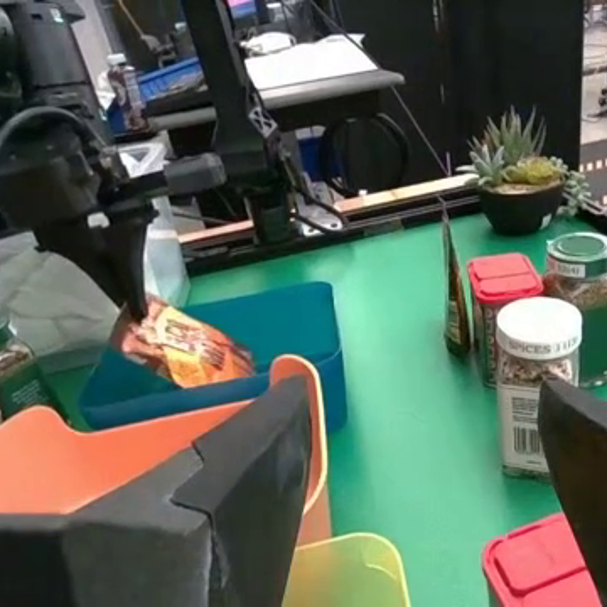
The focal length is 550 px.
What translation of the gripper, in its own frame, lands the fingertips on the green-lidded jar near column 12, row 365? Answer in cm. 28.1 centimeters to the left, 12.5 centimeters down, 26.4 centimeters forward
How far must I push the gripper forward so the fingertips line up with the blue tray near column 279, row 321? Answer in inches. approx. 13.8 inches
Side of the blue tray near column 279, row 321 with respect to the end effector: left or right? left
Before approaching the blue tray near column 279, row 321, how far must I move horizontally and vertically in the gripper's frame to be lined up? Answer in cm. 9.7 centimeters to the left, 12.5 centimeters down
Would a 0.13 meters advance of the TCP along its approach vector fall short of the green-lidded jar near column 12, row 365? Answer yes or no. yes
